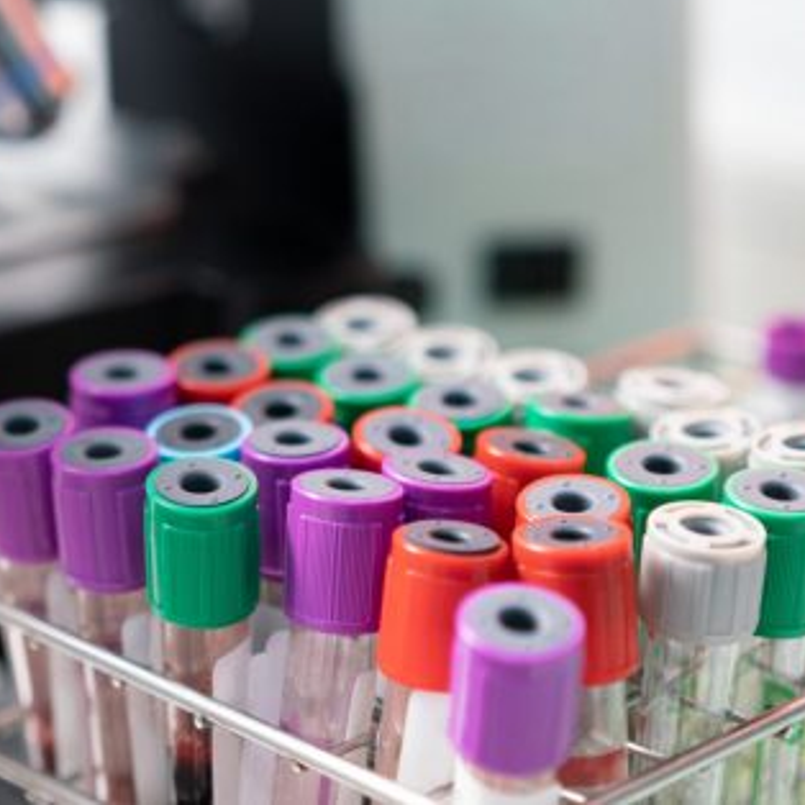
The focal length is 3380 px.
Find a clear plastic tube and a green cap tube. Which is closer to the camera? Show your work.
Clear plastic tube: at (29, 655), depth ≈ 49.9 cm
Green cap tube: at (790, 544), depth ≈ 45.3 cm
Compare the depths: 45.3 < 49.9
Closer to the camera: green cap tube
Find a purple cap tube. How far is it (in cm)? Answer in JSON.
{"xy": [516, 680], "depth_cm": 41.9}
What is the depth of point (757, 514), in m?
0.453
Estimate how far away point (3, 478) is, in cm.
48.7
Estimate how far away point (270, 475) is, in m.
0.471
